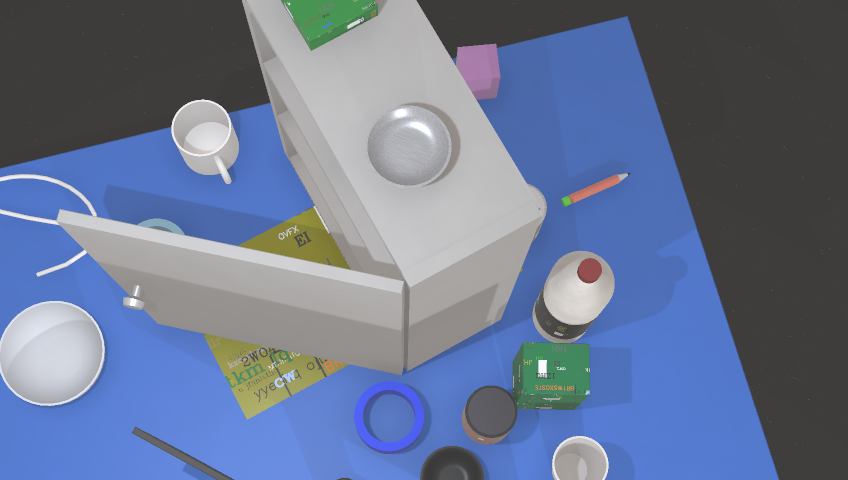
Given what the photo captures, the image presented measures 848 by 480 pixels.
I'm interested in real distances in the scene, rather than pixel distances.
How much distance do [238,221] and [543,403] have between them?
0.544 meters

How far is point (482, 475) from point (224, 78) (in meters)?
1.226

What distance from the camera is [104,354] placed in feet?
6.181

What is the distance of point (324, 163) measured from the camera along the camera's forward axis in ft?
5.235

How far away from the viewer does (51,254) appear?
77.81 inches

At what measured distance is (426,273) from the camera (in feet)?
4.476

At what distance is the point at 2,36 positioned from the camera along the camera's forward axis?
277.2 cm

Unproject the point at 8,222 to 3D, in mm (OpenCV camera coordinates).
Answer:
(-637, -27, 1988)

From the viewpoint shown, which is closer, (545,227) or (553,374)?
(553,374)

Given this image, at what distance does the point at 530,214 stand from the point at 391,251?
0.504 feet

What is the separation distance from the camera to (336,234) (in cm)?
197.4

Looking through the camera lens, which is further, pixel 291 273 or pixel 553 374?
pixel 553 374

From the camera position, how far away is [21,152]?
271.0 centimetres

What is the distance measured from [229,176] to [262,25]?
21.49 inches

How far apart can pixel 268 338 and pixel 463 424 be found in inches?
12.24

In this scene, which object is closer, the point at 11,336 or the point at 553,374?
the point at 553,374

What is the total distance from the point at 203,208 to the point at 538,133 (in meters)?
0.535

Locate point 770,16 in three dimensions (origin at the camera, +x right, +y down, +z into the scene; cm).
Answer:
(75.2, -48.5, 281.4)

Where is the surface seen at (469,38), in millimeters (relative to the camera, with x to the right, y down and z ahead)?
(98, -434, 2789)

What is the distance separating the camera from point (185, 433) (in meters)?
1.913

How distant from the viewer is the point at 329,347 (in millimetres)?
1822

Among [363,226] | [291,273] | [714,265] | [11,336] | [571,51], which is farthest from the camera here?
[714,265]

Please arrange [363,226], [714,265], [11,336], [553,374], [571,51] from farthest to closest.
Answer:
[714,265] → [571,51] → [11,336] → [553,374] → [363,226]
